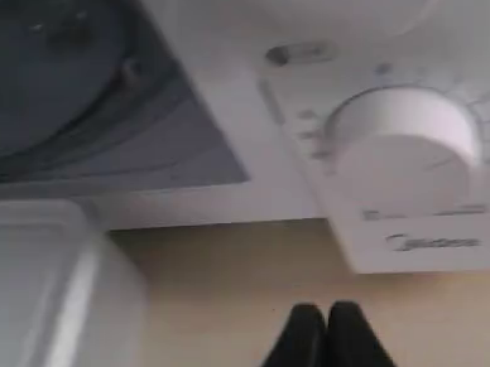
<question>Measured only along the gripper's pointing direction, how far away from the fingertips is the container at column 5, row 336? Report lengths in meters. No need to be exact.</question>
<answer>0.12 meters</answer>
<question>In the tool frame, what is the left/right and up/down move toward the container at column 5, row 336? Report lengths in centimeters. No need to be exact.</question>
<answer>left: 13 centimeters, down: 8 centimeters</answer>
